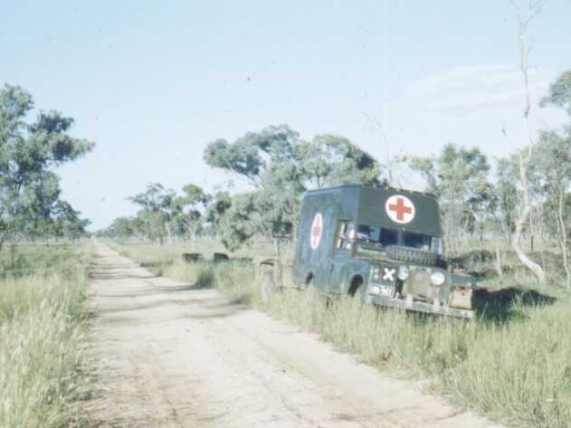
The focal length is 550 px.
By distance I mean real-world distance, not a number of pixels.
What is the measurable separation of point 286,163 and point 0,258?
2541 centimetres

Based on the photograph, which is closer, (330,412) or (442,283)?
(330,412)

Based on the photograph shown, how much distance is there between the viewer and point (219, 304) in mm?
14549

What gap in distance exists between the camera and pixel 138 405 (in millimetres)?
5692

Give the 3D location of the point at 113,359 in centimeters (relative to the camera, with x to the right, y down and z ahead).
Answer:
(-250, 212, 789)

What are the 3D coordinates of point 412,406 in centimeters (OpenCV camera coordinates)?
(132, 201, 576)

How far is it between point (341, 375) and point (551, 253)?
81.5 feet

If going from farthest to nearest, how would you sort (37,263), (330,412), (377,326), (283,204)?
(37,263) → (283,204) → (377,326) → (330,412)

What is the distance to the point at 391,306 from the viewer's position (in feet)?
29.7

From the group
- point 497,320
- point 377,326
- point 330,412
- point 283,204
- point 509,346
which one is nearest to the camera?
point 330,412

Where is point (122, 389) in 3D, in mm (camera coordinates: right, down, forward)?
(-1891, 2038, 6297)

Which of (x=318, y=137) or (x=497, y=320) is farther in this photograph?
(x=318, y=137)

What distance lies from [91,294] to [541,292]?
13477mm

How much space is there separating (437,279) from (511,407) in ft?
12.6

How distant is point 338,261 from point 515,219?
30.5m

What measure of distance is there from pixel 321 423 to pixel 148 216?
76.9 meters

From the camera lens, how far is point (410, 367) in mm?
7150

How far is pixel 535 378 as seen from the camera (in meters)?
5.69

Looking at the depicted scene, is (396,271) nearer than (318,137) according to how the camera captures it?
Yes

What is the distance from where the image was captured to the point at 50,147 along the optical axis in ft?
73.1

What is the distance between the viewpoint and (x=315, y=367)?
7397 millimetres

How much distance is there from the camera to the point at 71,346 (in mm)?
7279

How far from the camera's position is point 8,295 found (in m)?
11.3
